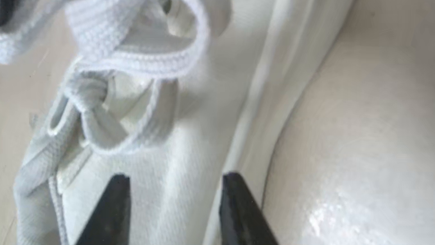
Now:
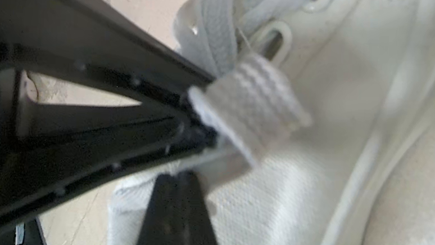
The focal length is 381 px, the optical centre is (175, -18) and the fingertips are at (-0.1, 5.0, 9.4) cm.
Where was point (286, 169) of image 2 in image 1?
[177, 129]
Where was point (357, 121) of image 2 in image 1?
[239, 73]
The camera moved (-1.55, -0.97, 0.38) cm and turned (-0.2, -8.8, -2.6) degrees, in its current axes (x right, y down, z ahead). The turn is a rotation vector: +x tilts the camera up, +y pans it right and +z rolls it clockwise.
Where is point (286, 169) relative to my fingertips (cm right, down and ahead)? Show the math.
Match in image 1: (177, 129)
Lens distortion: small
Corrected for the turn = (177, 129) rotated by (0.2, 8.8, 2.6) degrees = (229, 130)
Shift in x = 229 − 286 = -57 px
Pixels from centre = 229 − 175 = 54 px
Depth = (focal length × move right − pixels from centre × move ahead) ÷ shift = (381 × (-1.55) − 54 × 0.38) ÷ (-57) = (-590.55 − 20.52) ÷ (-57) = -611.07 ÷ (-57) = 10.7 cm
Right of the camera ≈ 3.1 cm
Down from the camera ≈ 4.9 cm
From the fingertips = (right, down, depth) − fingertips = (3.1, 4.9, 10.7) − (-0.1, 5.0, 9.4) = (3.2, -0.1, 1.3) cm
Would closing now pinch that exact spot? maybe
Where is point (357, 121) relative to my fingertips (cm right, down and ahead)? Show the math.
Match in image 1: (239, 73)
Lens distortion: small
Corrected for the turn = (239, 73) rotated by (0.2, 8.8, 2.6) degrees = (297, 79)
Shift in x = 297 − 357 = -60 px
Pixels from centre = 297 − 175 = 122 px
Depth = (focal length × move right − pixels from centre × move ahead) ÷ shift = (381 × (-1.55) − 122 × 0.38) ÷ (-60) = (-590.55 − 46.36) ÷ (-60) = -636.91 ÷ (-60) = 10.6 cm
Right of the camera ≈ 5.1 cm
Down from the camera ≈ 3.6 cm
From the fingertips = (right, down, depth) − fingertips = (5.1, 3.6, 10.6) − (-0.1, 5.0, 9.4) = (5.2, -1.4, 1.2) cm
Would closing now pinch that exact spot? no
